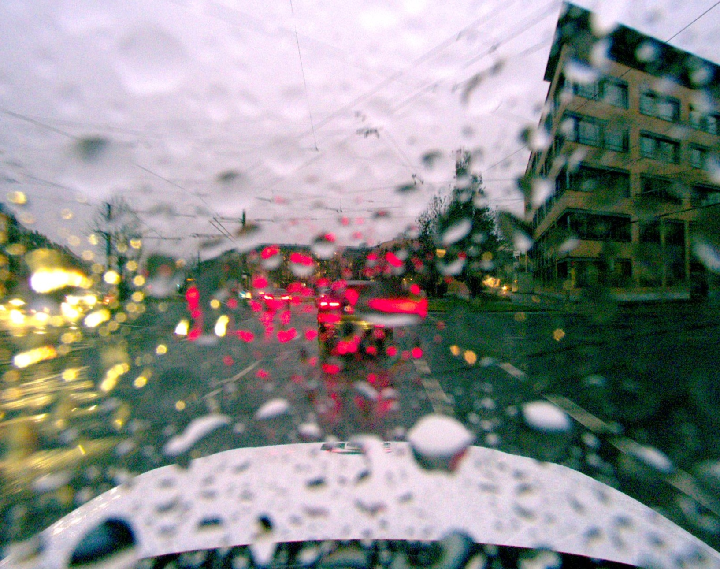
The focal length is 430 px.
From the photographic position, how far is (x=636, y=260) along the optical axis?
34617 mm

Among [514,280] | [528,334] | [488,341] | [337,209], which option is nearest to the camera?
[488,341]

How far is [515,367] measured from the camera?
24.5ft

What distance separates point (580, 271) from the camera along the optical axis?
104 ft

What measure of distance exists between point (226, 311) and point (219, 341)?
2.43 m

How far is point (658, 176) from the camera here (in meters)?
36.6

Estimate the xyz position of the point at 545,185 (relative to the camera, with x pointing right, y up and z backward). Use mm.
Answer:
(18838, 10014, -44228)

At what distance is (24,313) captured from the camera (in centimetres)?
3244

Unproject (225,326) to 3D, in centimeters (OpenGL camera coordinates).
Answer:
(-1104, -338, -3441)

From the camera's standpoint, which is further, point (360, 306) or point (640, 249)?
point (640, 249)

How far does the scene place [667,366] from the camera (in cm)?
765

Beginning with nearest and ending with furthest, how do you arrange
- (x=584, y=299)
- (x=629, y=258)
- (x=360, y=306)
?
(x=360, y=306) → (x=584, y=299) → (x=629, y=258)

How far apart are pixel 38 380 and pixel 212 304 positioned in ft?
92.0

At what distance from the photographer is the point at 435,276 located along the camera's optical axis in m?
55.5

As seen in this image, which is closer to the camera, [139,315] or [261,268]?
[139,315]

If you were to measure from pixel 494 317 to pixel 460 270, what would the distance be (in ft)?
71.1

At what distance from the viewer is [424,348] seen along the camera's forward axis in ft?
30.8

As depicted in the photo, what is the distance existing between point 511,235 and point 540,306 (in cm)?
569

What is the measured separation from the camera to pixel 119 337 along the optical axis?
2687cm

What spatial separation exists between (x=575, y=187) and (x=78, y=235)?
33449mm

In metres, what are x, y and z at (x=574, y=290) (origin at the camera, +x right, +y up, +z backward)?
(15.32, -0.39, -31.13)

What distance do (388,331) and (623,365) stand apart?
4505 millimetres

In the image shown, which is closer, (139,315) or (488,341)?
(488,341)
